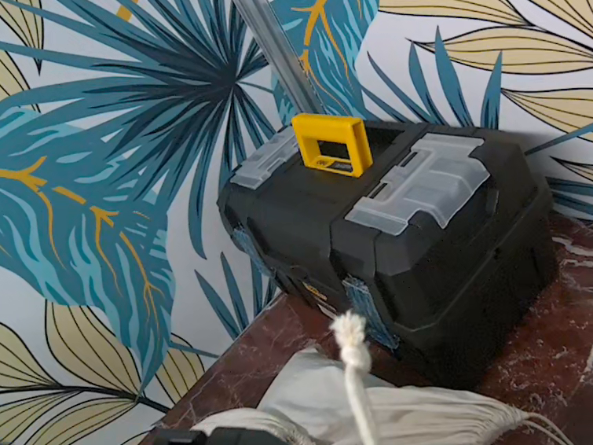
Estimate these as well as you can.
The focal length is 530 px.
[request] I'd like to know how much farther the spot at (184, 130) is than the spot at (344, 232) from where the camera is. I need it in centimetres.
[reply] 29.3 centimetres
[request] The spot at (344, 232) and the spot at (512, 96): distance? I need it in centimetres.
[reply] 25.1 centimetres
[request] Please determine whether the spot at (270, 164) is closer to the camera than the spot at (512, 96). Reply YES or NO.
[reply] NO
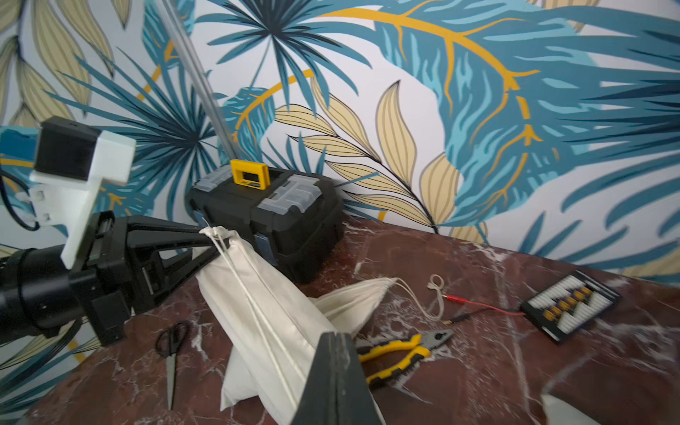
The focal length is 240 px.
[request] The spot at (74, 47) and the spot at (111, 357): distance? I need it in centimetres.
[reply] 61.6 centimetres
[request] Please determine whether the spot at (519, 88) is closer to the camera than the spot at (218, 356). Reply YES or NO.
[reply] YES
